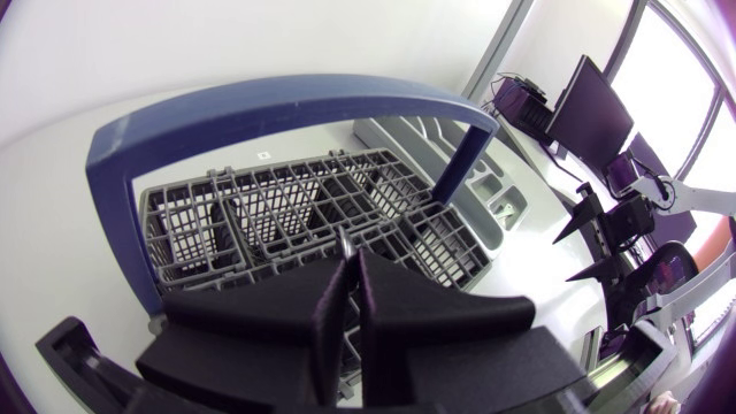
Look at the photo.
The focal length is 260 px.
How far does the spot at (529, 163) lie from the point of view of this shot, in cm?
89.4 centimeters
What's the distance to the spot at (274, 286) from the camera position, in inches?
2.3 inches
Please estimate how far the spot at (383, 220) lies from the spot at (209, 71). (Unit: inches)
20.0 inches
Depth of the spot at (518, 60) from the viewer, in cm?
158.4 centimeters
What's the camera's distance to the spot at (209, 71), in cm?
45.2 centimeters
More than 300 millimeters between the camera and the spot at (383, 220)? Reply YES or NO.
NO
